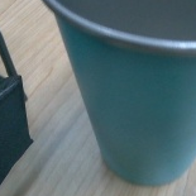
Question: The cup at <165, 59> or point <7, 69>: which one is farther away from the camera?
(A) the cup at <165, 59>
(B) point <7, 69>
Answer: (B) point <7, 69>

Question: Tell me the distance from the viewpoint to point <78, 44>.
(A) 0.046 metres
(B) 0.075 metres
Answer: (B) 0.075 metres

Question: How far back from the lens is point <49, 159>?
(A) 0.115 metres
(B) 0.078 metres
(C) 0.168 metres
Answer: (C) 0.168 metres

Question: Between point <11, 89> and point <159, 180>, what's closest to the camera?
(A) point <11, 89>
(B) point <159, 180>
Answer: (A) point <11, 89>

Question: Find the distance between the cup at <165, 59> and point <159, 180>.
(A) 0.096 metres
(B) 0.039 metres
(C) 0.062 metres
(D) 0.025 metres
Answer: (A) 0.096 metres

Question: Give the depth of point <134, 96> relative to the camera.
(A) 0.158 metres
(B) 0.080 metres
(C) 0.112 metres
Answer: (B) 0.080 metres

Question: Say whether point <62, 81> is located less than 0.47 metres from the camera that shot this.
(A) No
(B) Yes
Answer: (B) Yes

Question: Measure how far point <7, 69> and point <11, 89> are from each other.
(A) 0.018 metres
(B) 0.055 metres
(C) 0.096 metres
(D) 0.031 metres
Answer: (C) 0.096 metres

